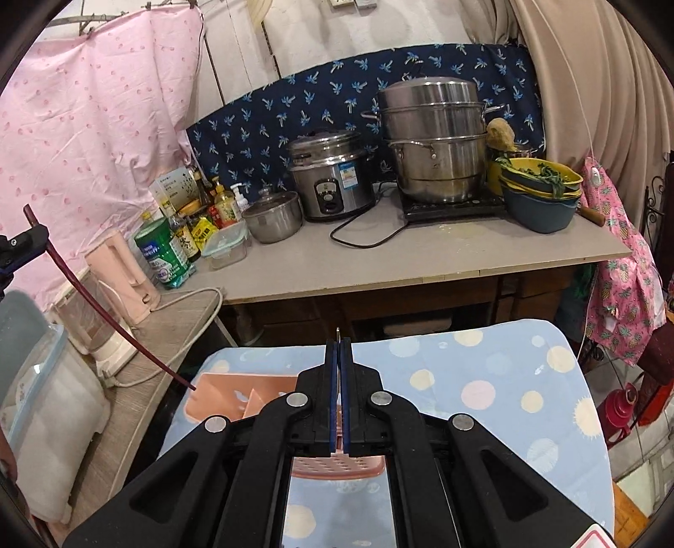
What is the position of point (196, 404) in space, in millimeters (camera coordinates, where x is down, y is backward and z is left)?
(128, -226, 151)

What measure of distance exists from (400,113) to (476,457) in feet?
2.106

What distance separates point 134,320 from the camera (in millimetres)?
533

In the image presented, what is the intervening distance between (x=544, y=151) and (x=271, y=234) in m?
0.991

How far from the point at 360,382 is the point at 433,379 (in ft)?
0.952

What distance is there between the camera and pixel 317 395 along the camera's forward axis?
8.3cm

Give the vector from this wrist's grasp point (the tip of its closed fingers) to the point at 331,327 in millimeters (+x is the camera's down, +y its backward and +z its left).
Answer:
(95, -636, 24)

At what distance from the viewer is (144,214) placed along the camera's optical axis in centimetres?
72.1

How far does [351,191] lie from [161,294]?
2.096ft

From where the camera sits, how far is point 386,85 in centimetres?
71.2

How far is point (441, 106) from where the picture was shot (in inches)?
17.53

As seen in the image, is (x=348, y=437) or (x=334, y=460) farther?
(x=334, y=460)

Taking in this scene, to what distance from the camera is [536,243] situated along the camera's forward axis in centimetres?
46.2

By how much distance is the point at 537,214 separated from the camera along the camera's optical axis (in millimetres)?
460

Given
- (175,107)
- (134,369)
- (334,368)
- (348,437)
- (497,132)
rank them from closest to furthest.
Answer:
1. (348,437)
2. (334,368)
3. (134,369)
4. (497,132)
5. (175,107)

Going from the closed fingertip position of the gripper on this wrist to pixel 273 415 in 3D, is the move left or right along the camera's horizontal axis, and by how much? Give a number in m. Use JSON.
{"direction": "left", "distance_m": 0.020}

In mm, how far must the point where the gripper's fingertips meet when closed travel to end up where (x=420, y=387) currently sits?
252

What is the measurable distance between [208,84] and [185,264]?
2.806 feet

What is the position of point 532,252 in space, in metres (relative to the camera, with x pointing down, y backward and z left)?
(-0.065, -0.442, -0.411)

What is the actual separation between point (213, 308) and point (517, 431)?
0.599m

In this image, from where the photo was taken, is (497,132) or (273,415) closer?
(273,415)

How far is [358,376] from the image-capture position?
0.303ft

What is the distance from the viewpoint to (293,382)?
232mm

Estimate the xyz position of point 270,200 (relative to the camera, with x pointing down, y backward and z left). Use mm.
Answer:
(-247, -732, 205)

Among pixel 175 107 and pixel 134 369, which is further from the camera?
pixel 175 107

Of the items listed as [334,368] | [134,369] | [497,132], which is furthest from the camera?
[497,132]

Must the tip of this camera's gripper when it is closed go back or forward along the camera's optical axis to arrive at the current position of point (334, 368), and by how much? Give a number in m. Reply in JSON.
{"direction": "back", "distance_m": 0.031}
